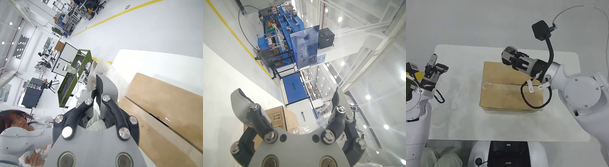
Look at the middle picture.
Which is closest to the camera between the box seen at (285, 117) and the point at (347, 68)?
box seen at (285, 117)
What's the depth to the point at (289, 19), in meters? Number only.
3.91
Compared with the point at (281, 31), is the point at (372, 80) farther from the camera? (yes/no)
Yes
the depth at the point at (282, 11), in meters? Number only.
4.12
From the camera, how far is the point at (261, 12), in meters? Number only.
3.85
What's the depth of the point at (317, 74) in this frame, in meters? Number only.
6.27
